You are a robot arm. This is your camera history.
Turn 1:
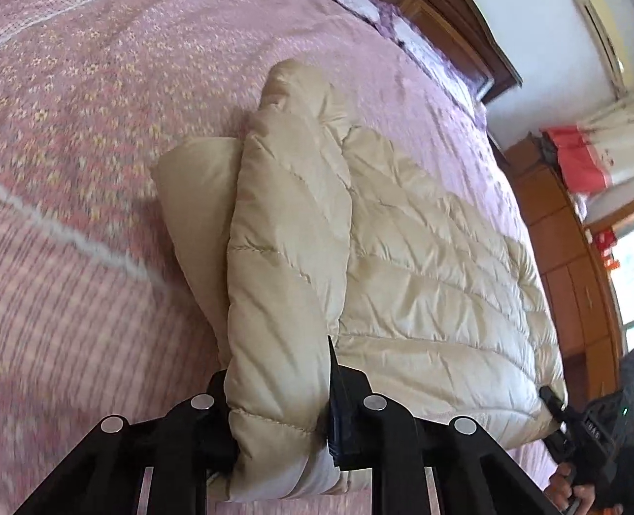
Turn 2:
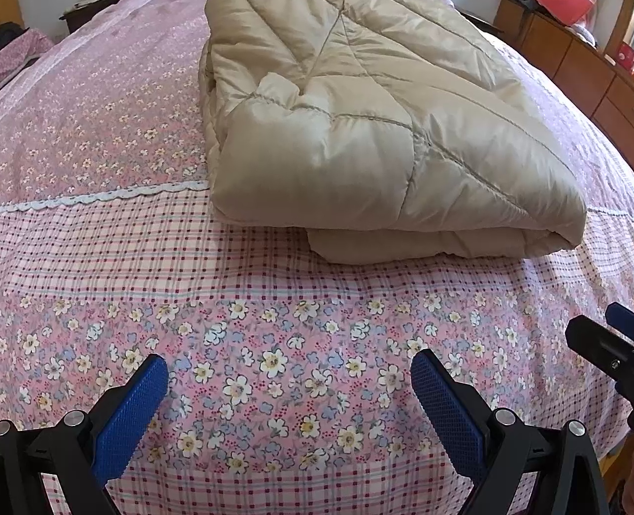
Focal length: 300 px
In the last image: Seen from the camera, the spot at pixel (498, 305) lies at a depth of six inches.
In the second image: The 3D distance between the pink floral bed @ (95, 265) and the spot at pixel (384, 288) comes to six inches.
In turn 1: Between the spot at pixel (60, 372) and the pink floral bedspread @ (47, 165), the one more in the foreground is the spot at pixel (60, 372).
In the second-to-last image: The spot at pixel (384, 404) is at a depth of three inches.
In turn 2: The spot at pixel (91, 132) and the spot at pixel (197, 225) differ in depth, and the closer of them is the spot at pixel (197, 225).
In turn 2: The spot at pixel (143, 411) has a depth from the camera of three inches.
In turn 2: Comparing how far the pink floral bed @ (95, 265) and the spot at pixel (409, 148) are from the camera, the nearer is the spot at pixel (409, 148).
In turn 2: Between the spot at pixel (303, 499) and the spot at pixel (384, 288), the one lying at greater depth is the spot at pixel (384, 288).
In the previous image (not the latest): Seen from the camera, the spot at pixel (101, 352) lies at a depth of four inches.
